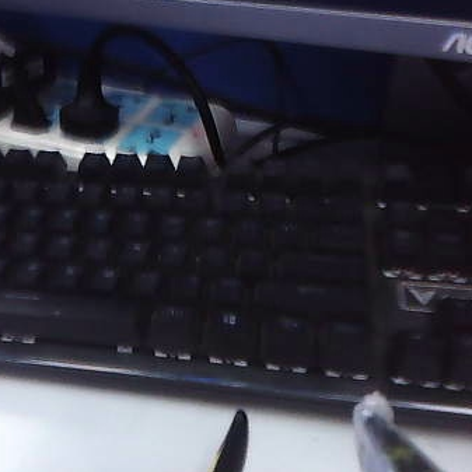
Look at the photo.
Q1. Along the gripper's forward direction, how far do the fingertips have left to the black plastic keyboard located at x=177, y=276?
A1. Projected onto the approach axis, the distance from the fingertips to the black plastic keyboard located at x=177, y=276 comes to 15.4 cm.

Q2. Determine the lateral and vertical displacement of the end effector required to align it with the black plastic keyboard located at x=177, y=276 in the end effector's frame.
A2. To center the black plastic keyboard located at x=177, y=276 on the tool axis, the gripper moves 0.9 cm to the right and 10.4 cm down.

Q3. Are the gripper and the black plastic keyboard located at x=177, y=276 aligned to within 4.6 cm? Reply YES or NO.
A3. NO

